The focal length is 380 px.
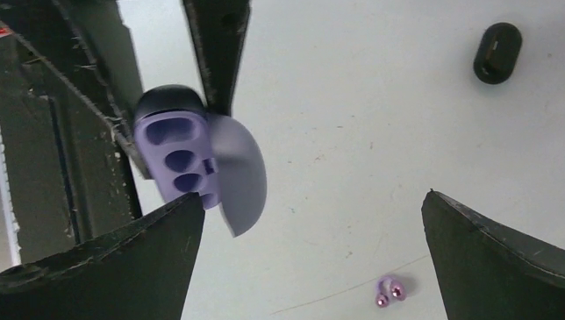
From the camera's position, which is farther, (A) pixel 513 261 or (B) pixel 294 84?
(B) pixel 294 84

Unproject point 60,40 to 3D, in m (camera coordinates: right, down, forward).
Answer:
(-0.065, -0.035, 0.115)

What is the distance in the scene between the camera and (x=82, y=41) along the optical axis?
0.117 meters

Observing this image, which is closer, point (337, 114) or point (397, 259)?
point (397, 259)

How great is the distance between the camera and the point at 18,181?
41.4cm

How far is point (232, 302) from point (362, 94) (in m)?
0.245

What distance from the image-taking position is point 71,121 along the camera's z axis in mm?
421

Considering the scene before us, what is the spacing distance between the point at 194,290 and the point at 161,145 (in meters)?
0.272

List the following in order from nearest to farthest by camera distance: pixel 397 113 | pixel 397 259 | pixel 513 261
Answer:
pixel 513 261
pixel 397 259
pixel 397 113

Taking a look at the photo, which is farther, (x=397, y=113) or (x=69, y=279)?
(x=397, y=113)

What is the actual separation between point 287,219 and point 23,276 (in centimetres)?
30.9

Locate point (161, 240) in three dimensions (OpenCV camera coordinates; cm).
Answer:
(-3.4, 2.3, 11.2)

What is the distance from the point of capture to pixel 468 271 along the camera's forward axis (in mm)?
102

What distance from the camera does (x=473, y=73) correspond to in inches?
14.82

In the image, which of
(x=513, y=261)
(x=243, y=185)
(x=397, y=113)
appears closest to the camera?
(x=513, y=261)

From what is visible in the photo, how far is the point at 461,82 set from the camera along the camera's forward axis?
0.376 metres

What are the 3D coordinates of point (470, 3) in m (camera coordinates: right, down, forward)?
(0.205, -0.170, 0.391)

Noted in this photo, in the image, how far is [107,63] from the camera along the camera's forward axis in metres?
0.129

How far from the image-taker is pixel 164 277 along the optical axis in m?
0.114

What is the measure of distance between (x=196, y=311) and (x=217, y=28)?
1.038ft

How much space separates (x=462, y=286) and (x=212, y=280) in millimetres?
303

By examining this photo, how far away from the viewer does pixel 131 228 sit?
0.356ft

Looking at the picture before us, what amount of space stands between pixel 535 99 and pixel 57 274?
426mm
